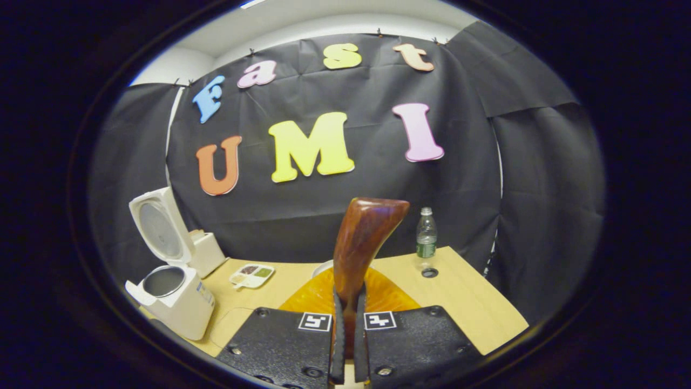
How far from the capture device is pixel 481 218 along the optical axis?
71.2 cm

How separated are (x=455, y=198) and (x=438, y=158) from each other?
0.234m

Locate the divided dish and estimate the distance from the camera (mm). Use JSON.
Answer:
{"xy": [251, 275], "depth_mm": 522}

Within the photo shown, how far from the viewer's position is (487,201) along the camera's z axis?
69.2 cm

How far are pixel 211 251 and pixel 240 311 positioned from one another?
1.285 feet

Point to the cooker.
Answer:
(176, 294)

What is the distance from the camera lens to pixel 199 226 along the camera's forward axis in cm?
70.5

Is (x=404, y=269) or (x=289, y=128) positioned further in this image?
(x=289, y=128)

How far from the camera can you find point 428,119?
66.1 centimetres

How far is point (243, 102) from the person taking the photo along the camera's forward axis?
2.189 feet

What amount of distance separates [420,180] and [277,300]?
2.478 feet

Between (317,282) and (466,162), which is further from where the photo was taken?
(466,162)

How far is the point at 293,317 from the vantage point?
0.201 ft

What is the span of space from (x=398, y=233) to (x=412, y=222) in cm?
8.9

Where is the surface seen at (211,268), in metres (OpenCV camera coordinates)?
(-0.591, 0.349, 0.521)

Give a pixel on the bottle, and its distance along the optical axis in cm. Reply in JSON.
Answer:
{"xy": [426, 233], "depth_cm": 47.6}

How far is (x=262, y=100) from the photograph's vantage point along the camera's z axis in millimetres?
675

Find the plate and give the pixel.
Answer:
(324, 267)

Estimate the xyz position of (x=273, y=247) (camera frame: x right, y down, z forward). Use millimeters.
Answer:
(-345, 264, 738)

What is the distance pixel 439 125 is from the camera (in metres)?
0.660

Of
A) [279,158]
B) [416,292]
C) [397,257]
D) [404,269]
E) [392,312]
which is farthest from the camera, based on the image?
[279,158]
